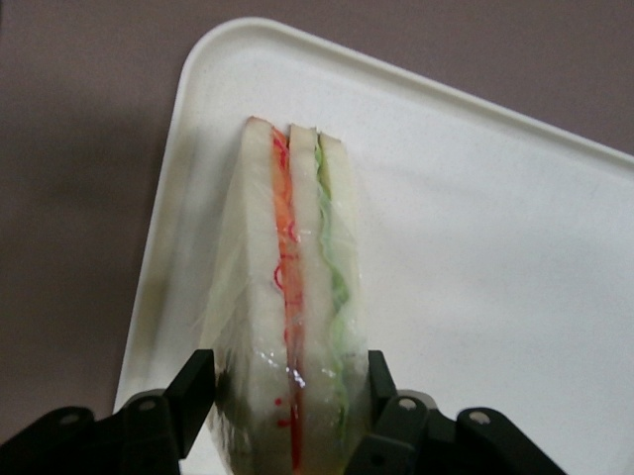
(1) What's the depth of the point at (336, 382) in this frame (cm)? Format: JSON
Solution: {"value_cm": 12.5}
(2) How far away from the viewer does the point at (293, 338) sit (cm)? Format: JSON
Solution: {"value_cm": 12.7}
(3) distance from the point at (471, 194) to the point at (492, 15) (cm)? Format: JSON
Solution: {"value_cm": 9.0}
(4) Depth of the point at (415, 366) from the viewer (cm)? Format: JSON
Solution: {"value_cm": 23.5}
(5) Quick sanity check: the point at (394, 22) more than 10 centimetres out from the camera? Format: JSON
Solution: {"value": true}
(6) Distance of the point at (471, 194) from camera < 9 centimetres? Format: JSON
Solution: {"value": false}
